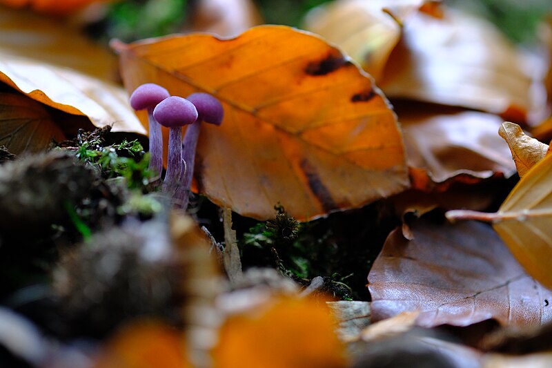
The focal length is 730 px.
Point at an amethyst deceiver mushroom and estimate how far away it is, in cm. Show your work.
Location: (192, 134)
Edges: (182, 207), (208, 94)
Size in the image = sqrt((208 - 182)^2 + (207 - 94)^2) = 116 px
Physical size: about 2.5 cm
Depth = focal length * physical size / size in the image = 730 * 2.5 / 116 = 15.7 cm
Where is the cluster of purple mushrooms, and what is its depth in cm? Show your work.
Location: (174, 123)
Edges: (166, 90), (181, 207)
Size in the image = sqrt((181 - 166)^2 + (207 - 90)^2) = 118 px
Physical size: about 2.4 cm
Depth = focal length * physical size / size in the image = 730 * 2.4 / 118 = 14.8 cm
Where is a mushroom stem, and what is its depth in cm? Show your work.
Location: (189, 160)
Edges: (183, 208), (196, 120)
Size in the image = sqrt((196 - 183)^2 + (208 - 120)^2) = 89 px
Physical size: about 1.9 cm
Depth = focal length * physical size / size in the image = 730 * 1.9 / 89 = 15.6 cm
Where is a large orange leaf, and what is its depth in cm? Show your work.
Location: (279, 119)
Edges: (118, 45), (406, 186)
Size in the image = sqrt((406 - 118)^2 + (186 - 45)^2) = 321 px
Physical size: about 7.3 cm
Depth = focal length * physical size / size in the image = 730 * 7.3 / 321 = 16.6 cm
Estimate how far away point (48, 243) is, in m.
0.12
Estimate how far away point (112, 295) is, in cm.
11.1
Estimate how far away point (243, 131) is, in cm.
16.7
